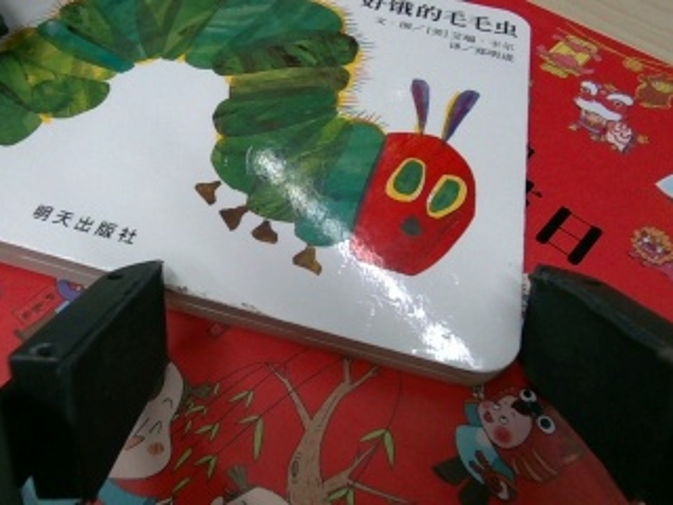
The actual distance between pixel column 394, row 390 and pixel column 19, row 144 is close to 10 centimetres.
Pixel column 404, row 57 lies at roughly 13 centimetres from the camera.
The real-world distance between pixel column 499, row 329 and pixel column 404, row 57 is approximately 8 centimetres.
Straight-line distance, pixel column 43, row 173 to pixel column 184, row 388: 5 centimetres.
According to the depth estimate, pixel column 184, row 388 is 10 centimetres from the camera.
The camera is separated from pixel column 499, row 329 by 9 centimetres.
